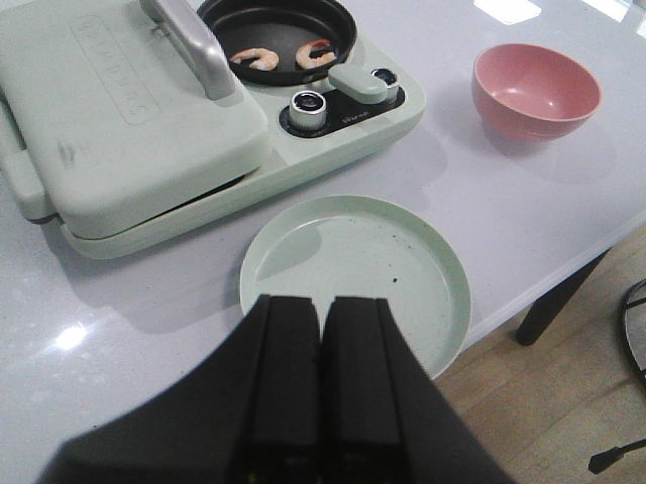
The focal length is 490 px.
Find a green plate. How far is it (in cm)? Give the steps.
Position in the image: (333, 246)
Opposite edges: (256, 237), (470, 310)
Size in the image = sqrt((470 - 256)^2 + (310 - 237)^2) = 226 px
Physical size: about 18.4 cm
Distance from the camera = focal length * physical size / size in the image = 490 * 18.4 / 226 = 39.9 cm
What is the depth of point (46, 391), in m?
0.346
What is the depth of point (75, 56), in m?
0.406
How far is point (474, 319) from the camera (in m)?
0.409
